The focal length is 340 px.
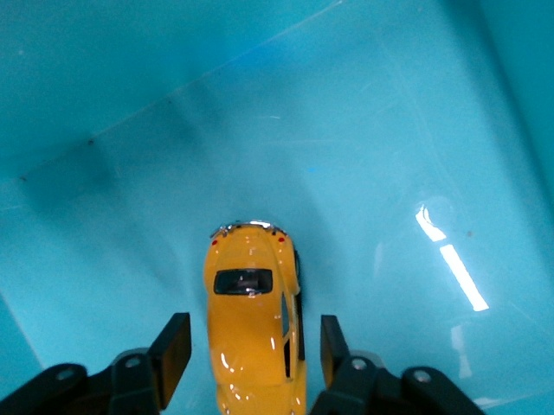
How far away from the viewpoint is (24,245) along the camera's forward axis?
19.3 cm

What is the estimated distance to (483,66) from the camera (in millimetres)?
151

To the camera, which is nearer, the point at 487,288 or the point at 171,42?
the point at 171,42

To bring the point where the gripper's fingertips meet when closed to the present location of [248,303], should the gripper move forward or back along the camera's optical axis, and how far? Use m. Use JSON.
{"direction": "back", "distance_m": 0.022}

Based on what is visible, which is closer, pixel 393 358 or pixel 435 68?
pixel 435 68

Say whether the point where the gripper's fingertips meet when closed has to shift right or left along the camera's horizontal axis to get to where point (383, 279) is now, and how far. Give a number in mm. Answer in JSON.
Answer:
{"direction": "right", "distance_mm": 64}

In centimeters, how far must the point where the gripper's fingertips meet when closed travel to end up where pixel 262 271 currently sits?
3.8

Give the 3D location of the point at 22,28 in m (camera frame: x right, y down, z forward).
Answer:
(-0.076, -0.054, 0.099)

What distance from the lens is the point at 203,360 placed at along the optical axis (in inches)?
7.48

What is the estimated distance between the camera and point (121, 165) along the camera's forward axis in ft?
0.587

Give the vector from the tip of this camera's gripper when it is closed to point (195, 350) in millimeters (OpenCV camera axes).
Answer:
(-37, 21, 26)

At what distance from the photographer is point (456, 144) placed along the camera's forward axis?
158 millimetres

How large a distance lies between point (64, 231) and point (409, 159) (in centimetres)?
19.1

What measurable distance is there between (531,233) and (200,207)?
16.5 centimetres

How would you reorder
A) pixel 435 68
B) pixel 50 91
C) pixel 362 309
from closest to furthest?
pixel 50 91 < pixel 435 68 < pixel 362 309

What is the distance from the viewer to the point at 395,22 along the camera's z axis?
0.153 metres

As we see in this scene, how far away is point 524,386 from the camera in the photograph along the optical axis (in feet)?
0.556

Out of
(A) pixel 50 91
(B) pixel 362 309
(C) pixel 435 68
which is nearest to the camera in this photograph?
(A) pixel 50 91

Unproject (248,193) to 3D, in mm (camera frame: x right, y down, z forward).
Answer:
(-16, -8, 173)

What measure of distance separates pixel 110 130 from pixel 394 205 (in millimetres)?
152

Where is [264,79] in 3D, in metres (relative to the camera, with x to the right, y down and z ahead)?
(-0.007, -0.063, 0.163)

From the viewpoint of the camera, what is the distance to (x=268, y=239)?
0.156 m

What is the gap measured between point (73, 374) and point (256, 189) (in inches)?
4.18

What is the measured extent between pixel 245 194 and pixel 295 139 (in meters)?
0.038

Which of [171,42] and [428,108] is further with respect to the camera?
[428,108]

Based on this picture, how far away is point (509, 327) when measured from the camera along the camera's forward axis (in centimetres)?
16.7

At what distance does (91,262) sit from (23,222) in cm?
4.6
